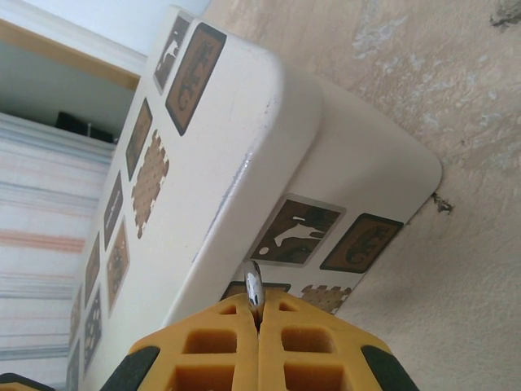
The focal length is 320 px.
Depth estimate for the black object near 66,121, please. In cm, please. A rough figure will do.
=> Estimated at 86 centimeters.
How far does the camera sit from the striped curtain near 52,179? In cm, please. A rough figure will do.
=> Approximately 76 centimeters.
